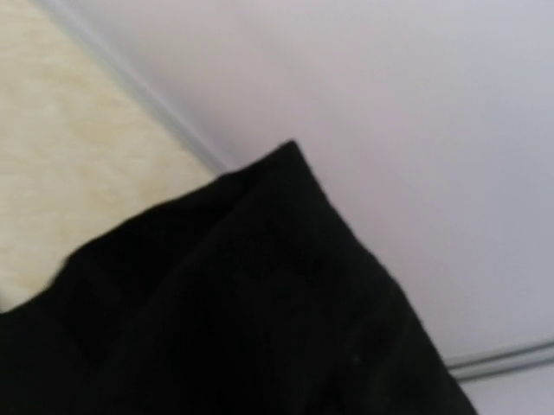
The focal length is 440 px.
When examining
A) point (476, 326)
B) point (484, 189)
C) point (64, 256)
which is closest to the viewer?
point (64, 256)

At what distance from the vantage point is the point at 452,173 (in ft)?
1.328

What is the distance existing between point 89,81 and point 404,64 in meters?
0.287

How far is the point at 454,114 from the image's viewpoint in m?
0.367

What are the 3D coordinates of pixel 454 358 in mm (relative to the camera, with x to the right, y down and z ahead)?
(264, 219, 597)

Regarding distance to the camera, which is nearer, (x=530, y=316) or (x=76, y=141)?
(x=76, y=141)

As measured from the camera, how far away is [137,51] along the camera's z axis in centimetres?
42.4

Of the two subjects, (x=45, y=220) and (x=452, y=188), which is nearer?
(x=45, y=220)

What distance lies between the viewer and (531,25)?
297mm

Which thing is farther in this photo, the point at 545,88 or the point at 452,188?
the point at 452,188

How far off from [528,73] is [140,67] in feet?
1.197

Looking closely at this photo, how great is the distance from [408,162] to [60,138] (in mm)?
317

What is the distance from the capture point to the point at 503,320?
51.4 centimetres

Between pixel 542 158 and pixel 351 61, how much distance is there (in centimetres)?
19.5

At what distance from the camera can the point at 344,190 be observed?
460mm

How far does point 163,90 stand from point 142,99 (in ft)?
0.091

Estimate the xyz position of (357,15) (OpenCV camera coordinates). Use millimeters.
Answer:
(69, -156, 338)

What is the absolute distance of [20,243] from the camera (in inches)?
11.69

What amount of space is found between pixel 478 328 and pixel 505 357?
0.238 ft

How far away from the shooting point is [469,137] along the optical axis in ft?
1.231

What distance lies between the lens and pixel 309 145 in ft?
1.431

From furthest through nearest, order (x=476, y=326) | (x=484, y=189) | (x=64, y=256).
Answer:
(x=476, y=326) → (x=484, y=189) → (x=64, y=256)

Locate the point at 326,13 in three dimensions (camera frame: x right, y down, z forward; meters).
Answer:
(0.044, -0.160, 0.345)
